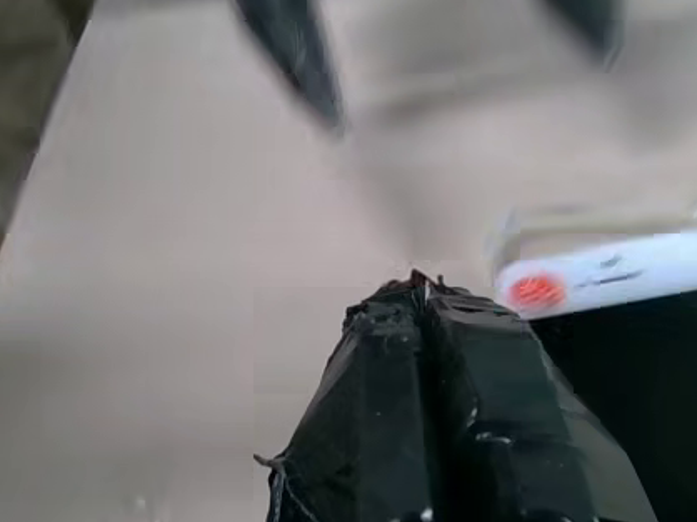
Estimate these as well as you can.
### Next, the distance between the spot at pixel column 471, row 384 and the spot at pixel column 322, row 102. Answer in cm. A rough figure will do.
12 cm.

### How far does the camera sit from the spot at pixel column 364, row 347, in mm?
74 mm.

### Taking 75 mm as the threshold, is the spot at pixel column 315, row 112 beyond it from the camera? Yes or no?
Yes.

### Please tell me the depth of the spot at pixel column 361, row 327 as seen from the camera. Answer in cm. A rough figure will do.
8 cm.

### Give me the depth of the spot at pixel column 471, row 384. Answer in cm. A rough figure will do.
7 cm.

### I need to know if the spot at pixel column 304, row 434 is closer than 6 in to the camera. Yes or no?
Yes.

